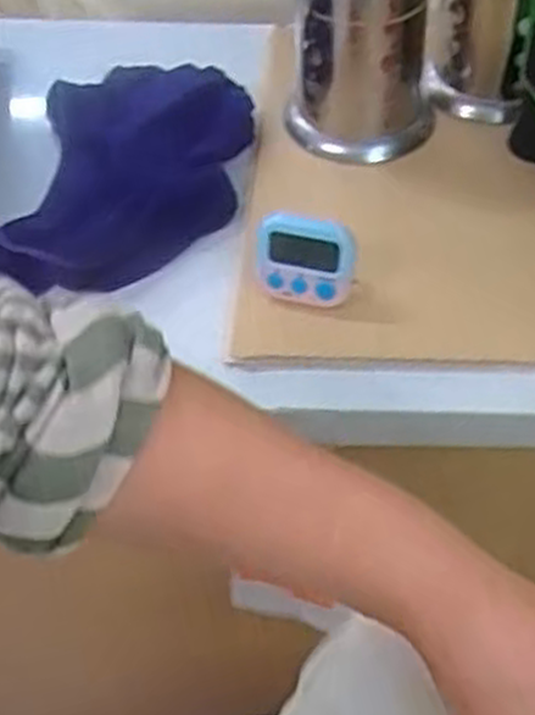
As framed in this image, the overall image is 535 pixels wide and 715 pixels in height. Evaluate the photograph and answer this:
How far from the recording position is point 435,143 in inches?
28.84

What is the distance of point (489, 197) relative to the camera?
2.255ft

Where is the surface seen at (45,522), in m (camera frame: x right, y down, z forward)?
(-0.077, 0.057, 0.334)

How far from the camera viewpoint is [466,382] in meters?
0.576

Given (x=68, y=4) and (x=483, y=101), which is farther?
(x=68, y=4)

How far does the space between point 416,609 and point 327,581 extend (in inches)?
1.29

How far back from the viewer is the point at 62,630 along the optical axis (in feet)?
3.351

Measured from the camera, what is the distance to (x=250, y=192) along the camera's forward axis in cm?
70.6

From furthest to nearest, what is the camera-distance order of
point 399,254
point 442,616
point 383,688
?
point 399,254, point 383,688, point 442,616

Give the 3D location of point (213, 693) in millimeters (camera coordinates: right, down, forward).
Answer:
(-58, 379, 1074)

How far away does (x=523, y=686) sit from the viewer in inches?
12.07

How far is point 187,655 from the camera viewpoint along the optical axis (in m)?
1.050

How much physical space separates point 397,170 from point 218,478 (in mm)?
449

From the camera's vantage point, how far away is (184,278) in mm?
654

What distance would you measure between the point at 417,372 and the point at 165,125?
27.8cm

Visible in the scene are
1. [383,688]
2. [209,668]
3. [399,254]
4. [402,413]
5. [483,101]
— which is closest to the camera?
[383,688]

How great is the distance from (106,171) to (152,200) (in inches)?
1.88

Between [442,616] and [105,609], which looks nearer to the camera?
[442,616]

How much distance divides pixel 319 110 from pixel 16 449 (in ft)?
1.561

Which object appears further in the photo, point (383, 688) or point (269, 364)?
point (269, 364)

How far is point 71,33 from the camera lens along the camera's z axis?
882mm

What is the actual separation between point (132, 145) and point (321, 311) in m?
0.206

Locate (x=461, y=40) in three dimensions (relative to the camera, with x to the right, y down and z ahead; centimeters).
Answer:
(16.0, -26.2, 73.2)
